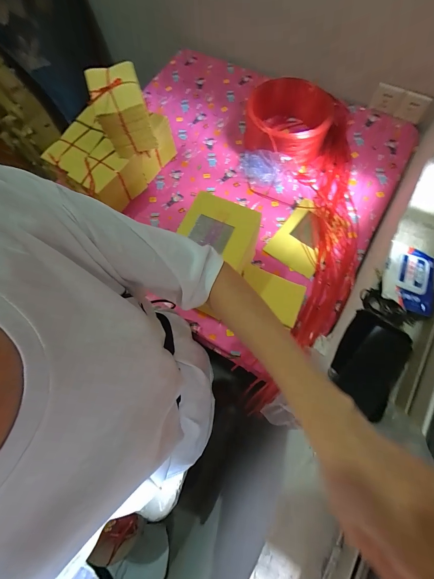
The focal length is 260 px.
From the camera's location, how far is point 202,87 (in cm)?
105.1

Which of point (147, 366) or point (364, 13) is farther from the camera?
point (364, 13)

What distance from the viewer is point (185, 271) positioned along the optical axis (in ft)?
0.98

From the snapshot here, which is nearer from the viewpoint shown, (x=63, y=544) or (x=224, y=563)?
(x=63, y=544)

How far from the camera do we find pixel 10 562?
156mm

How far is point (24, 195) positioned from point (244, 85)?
1.11 m

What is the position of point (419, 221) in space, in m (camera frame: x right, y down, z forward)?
(0.476, -0.159, 0.607)

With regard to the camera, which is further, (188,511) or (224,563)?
(188,511)

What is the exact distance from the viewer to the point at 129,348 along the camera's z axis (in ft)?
0.78

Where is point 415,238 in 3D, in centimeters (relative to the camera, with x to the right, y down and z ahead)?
(45.9, -11.7, 59.6)

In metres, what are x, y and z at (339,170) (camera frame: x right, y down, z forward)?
(0.395, -0.382, 0.832)

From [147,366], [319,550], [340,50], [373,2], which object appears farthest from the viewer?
[340,50]

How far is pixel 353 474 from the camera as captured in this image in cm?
19.5

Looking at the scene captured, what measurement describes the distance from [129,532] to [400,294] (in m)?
1.25

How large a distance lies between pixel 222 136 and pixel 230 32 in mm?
332

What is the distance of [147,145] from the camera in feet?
2.42

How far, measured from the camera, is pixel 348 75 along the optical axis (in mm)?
1120

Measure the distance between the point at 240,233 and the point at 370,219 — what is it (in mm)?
444

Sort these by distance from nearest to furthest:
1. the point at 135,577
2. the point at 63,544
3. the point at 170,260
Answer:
the point at 63,544 → the point at 170,260 → the point at 135,577

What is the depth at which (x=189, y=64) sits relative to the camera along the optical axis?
3.366 feet

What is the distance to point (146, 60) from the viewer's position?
121.0 cm

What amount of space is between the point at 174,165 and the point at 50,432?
0.91m

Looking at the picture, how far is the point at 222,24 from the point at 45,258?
1018 mm
